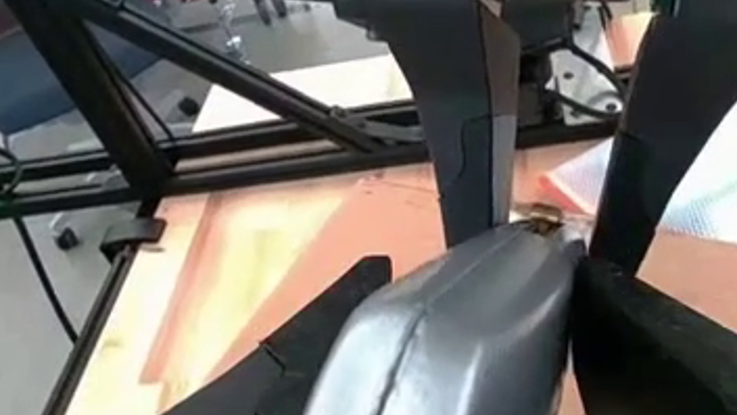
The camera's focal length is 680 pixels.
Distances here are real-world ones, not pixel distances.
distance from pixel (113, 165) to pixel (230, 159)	12.4 cm
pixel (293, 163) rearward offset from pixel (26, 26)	9.4 cm
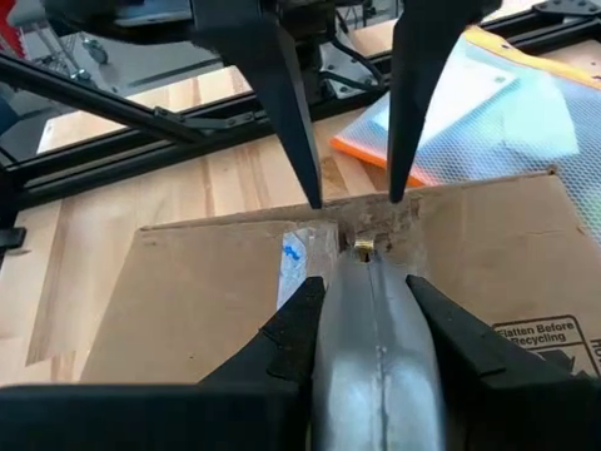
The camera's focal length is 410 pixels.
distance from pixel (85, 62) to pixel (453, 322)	278.5 cm
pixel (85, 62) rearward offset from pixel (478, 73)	197.2 cm
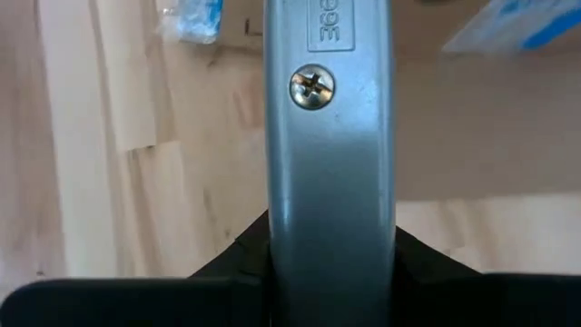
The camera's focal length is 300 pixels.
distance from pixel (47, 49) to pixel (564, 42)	38.0 cm
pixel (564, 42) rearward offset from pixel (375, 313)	14.6 cm
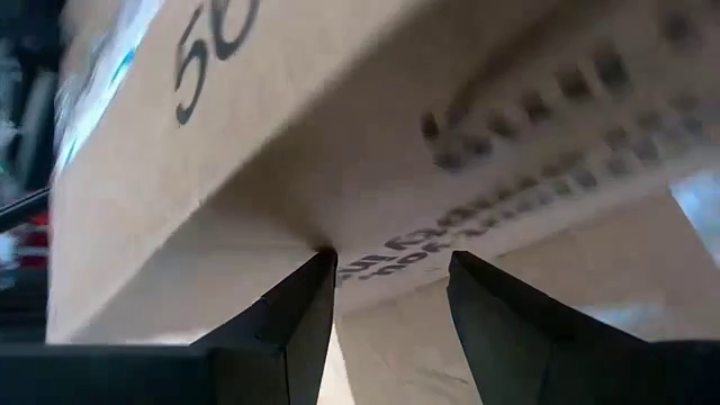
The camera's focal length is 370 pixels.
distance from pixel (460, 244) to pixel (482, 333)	6.2 cm
